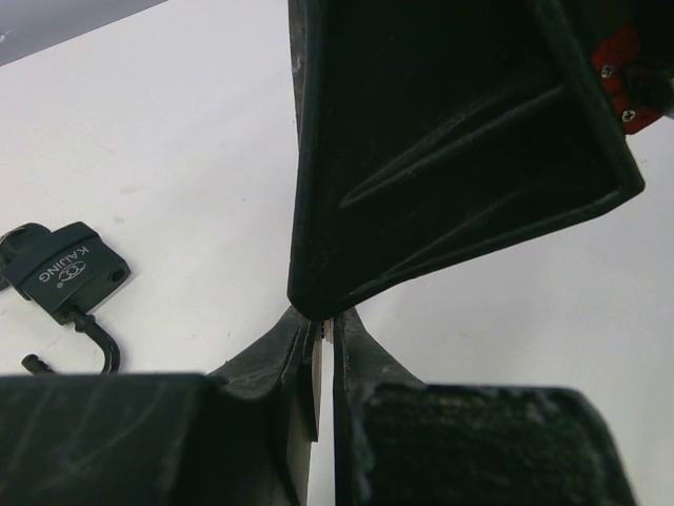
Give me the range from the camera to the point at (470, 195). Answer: around 8.4 centimetres
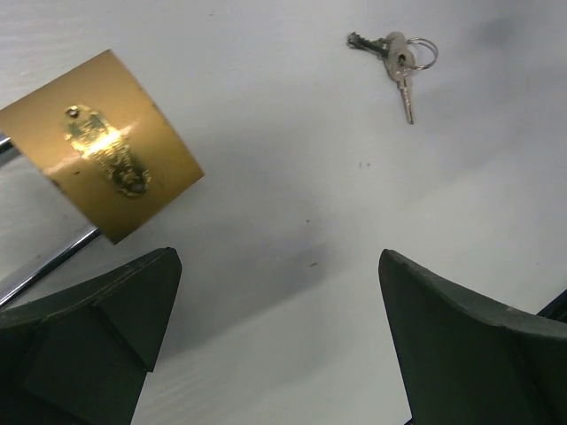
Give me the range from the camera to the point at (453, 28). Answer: around 22.5 centimetres
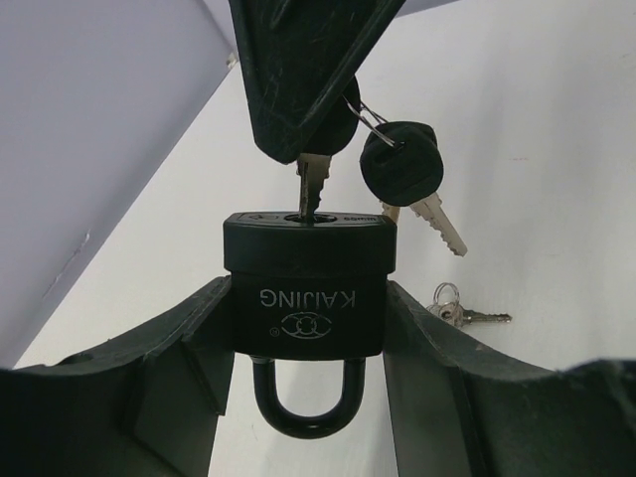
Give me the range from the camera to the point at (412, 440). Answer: around 9.1 centimetres
